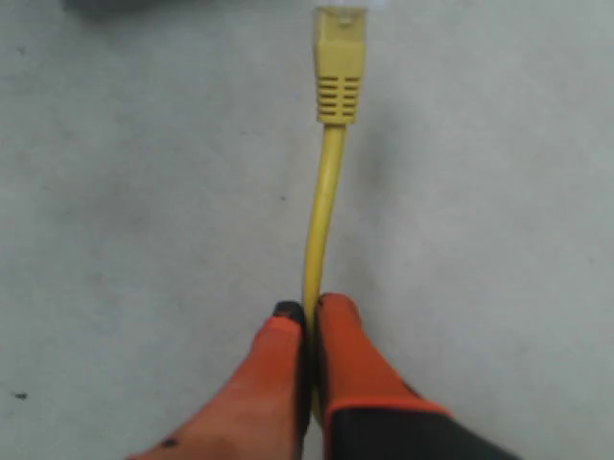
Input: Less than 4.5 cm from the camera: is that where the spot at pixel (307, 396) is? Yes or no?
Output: no
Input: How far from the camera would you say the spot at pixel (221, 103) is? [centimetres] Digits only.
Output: 15.1
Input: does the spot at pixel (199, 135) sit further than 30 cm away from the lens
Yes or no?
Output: no
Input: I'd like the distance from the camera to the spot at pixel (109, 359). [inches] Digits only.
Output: 6.0
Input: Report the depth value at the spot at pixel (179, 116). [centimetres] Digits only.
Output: 15.0
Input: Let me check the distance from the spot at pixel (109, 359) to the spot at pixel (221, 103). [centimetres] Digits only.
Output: 9.0
